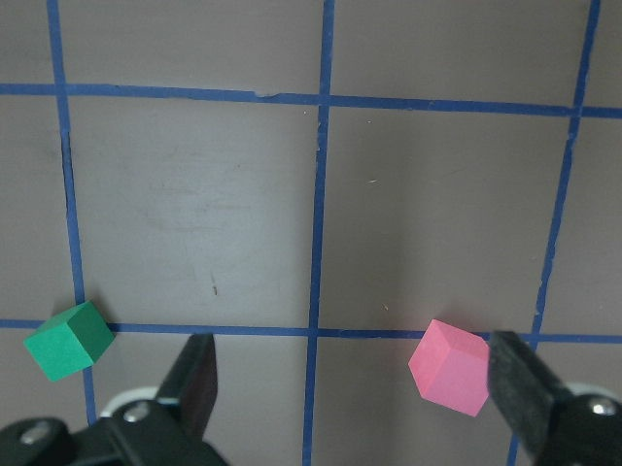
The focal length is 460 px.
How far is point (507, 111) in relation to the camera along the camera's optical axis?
42.8cm

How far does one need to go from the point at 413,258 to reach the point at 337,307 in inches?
3.68

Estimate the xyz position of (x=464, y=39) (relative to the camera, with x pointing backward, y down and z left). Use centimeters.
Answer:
(-41.1, -17.4, -13.1)

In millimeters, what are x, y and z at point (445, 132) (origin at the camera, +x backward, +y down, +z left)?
(-432, -94, -120)

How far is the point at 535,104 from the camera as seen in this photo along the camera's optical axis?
0.428 m

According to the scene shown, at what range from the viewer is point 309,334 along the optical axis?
48.4 cm

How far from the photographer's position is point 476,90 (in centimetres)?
42.3

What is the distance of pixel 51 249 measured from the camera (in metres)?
0.451

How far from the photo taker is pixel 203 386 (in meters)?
0.128

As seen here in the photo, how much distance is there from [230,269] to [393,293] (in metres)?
0.169

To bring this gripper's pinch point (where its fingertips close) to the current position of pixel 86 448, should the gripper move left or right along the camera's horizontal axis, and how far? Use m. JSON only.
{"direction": "left", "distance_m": 0.061}

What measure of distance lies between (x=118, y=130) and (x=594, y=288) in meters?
0.506

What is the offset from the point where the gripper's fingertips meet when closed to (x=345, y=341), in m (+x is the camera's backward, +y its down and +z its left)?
(-0.328, 0.079, -0.017)

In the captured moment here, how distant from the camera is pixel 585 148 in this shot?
44.0 centimetres

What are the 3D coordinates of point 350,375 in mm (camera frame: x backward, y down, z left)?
(-499, 158, -34)

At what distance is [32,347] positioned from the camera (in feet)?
1.384

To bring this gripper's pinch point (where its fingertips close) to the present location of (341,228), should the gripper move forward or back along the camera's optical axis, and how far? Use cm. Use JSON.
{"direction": "forward", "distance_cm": 29.5}

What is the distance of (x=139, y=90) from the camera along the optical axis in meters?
0.414

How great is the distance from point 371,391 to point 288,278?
0.163 meters

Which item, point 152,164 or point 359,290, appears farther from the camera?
point 359,290

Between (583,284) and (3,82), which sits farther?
(583,284)

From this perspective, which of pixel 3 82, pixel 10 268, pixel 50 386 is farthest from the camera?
pixel 50 386

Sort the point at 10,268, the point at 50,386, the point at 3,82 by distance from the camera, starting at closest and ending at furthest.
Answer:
the point at 3,82 → the point at 10,268 → the point at 50,386

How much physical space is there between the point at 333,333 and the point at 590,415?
39.7 cm

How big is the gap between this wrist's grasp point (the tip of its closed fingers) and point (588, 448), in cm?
8.6

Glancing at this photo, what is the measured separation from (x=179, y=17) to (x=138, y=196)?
0.168 metres
